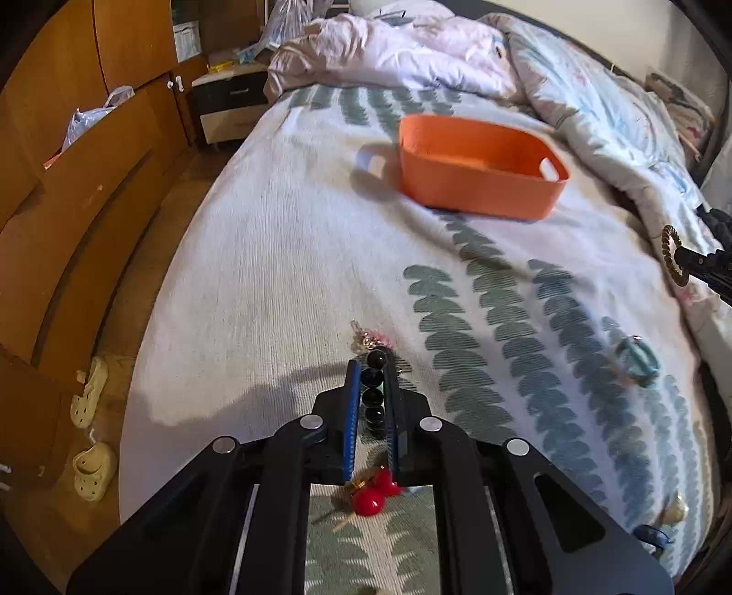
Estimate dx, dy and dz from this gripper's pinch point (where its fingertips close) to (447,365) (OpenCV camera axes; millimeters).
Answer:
(59, 14, 69)

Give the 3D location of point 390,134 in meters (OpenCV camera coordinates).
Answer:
(0.037, -0.259, 0.392)

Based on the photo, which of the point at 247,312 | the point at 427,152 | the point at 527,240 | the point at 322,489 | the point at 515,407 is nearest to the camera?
the point at 322,489

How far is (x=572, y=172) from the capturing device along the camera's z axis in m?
0.396

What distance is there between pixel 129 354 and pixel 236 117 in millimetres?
1089

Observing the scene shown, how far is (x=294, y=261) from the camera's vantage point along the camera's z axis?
0.236 meters

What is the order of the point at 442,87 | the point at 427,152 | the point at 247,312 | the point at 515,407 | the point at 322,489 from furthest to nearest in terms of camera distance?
the point at 442,87
the point at 427,152
the point at 247,312
the point at 515,407
the point at 322,489

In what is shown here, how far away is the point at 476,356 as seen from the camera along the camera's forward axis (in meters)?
0.205

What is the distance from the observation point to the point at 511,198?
10.21 inches

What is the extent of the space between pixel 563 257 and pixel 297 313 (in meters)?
0.275

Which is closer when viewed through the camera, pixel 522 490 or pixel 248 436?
pixel 522 490

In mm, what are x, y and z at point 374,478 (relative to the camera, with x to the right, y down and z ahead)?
(4, 107, 145)

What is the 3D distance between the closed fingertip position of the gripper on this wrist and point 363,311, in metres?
0.090

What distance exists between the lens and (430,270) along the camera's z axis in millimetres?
248

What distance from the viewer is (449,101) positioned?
19.74 inches

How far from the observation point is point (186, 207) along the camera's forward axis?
0.928m

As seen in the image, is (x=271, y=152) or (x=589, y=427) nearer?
(x=589, y=427)

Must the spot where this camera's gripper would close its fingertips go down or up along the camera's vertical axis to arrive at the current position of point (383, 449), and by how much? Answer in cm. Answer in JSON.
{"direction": "down", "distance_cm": 6.2}

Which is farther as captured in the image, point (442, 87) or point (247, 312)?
point (442, 87)

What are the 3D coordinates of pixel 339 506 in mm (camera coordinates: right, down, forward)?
(-17, 127, 139)

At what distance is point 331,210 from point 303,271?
0.082 meters

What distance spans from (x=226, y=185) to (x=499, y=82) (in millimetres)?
760

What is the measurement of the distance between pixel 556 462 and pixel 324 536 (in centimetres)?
17.0

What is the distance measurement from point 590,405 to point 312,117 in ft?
1.847

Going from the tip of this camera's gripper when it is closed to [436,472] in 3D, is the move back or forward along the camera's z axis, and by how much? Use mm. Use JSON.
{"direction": "back", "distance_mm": 70}

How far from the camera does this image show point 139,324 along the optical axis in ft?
2.134

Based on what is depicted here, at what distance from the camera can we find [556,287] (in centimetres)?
23.2
